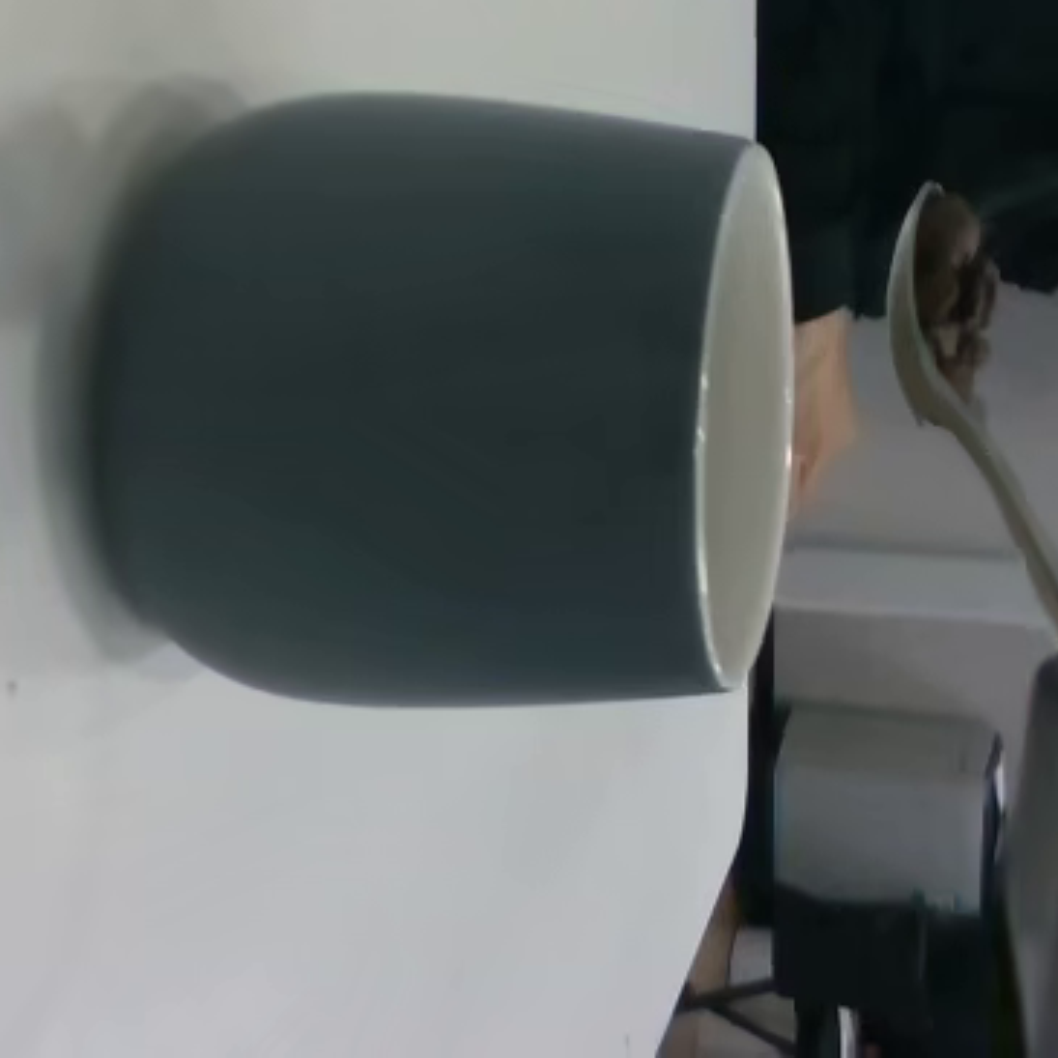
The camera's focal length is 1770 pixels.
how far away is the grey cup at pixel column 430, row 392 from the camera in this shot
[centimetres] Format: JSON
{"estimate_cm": 22.8}
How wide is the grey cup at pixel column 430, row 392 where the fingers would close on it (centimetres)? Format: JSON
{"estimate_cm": 10.8}
